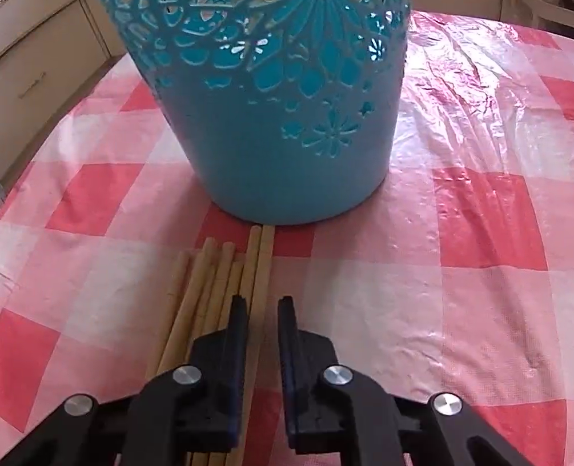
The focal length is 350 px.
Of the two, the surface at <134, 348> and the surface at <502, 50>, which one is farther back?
The surface at <502, 50> is further away.
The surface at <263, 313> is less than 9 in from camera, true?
yes
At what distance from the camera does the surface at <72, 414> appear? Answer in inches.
That's 2.4 in.
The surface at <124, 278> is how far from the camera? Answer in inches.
Estimated at 6.0 in.
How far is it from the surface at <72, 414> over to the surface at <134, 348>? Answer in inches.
Just about 2.9 in.
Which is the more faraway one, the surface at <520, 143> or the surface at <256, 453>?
The more distant is the surface at <520, 143>.
